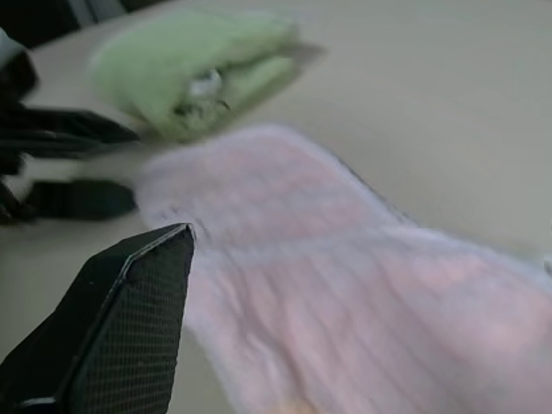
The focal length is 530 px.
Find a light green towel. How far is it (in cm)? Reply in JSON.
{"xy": [189, 68], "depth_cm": 38.8}
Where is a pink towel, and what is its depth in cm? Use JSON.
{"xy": [406, 372], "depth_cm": 22.2}
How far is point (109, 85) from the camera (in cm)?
41.3
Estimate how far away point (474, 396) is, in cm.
20.8
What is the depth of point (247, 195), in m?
0.340
